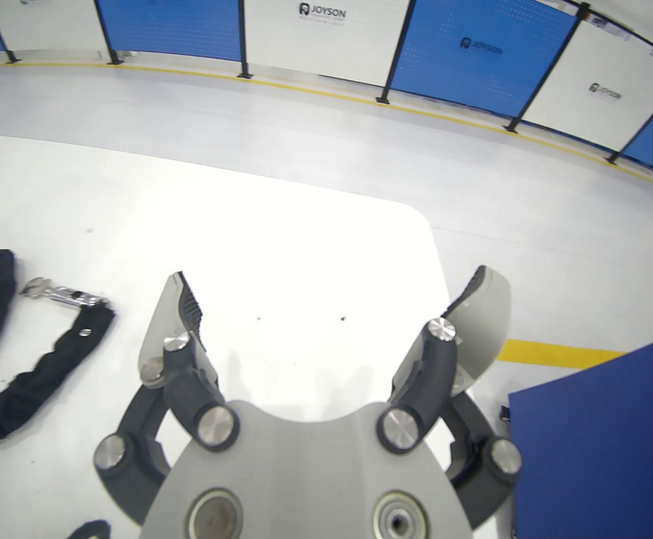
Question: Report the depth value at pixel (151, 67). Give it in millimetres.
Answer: Approximately 2344 mm.

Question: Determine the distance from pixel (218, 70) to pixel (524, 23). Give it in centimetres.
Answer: Approximately 285 cm.

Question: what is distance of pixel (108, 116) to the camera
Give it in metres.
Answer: Approximately 1.67 m.

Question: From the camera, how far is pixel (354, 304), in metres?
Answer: Approximately 0.29 m.

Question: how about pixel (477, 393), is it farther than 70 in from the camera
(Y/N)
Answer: N.

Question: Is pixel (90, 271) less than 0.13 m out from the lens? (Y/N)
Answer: N.

